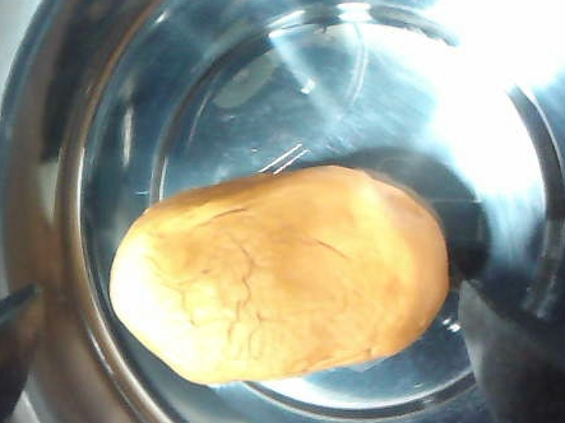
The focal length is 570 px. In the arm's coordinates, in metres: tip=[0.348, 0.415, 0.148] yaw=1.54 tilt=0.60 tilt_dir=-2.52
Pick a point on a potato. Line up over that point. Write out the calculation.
Potato: pixel (279, 269)
Going straight down, the gripper lands at: (267, 298)
Gap right in the image ~ 0.003 m
Gap up in the image ~ 0.006 m
Image right, in the arm's axes = (cos(yaw), sin(yaw)) = (cos(1.54), sin(1.54)) = (0.031, 1.000)
Image up, in the arm's axes = (-sin(yaw), cos(yaw)) = (-1.000, 0.031)
Move = gap right * image right + gap up * image up = 0.003 * (0.031, 1.000) + 0.006 * (-1.000, 0.031) = (-0.006, 0.003) m
Goal = tip + move = (0.348, 0.415) + (-0.006, 0.003) = (0.342, 0.418) m
Length of the move = sqrt((-0.006)**2 + 0.003**2) = 0.007 m
Lined up already (within 0.02 m)? 0.007 < 0.02, so yes
